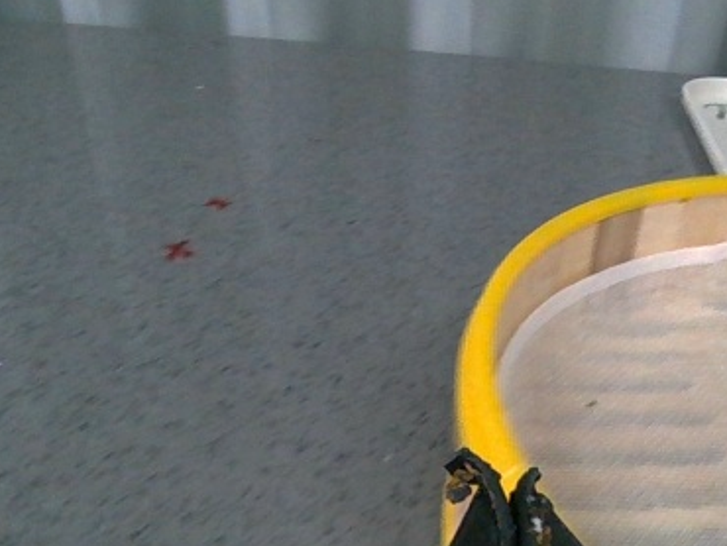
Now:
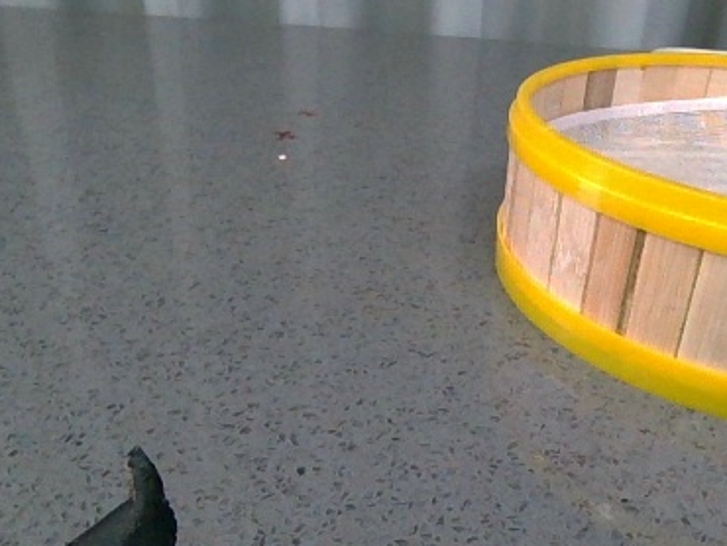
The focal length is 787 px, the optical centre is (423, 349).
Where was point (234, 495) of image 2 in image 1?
out of view
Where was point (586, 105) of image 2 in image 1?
[595, 263]
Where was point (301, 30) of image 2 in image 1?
[248, 46]
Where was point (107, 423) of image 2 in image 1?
out of view
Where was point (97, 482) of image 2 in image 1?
out of view
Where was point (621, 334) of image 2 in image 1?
out of view
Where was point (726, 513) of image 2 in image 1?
out of view
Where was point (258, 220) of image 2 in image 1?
[86, 457]
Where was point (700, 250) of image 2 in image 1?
out of view
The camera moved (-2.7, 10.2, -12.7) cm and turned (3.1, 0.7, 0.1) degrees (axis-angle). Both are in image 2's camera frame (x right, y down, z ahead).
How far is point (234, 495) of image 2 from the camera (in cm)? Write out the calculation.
In image 1: out of view, so can't triangulate
Depth by eye ~ 20.1 cm
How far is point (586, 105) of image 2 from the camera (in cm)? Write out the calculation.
In image 1: (595, 263)
Lens distortion: small
Without the rotation = (595, 263) rotated by (-3.1, -0.7, -0.1) degrees = (584, 306)
Disparity in y = 306 - 105 = 201 px
Pixels from centre = 306 - 349 = -43 px
Depth = (focal length * move down - pixels from centre * move ahead) / disparity = (787 * 10.2 - (-43) * (-12.7)) / 201 = (8027.4 - 546.1) / 201 = 7481.3 / 201 = 37.2 cm
